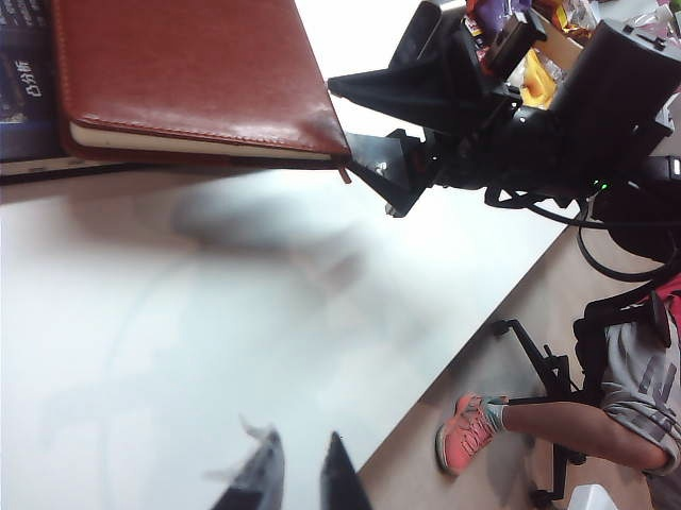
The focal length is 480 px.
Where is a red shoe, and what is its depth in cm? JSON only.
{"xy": [466, 432], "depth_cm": 143.8}
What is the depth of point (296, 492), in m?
0.28
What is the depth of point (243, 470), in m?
0.27
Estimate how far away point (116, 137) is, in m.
0.23
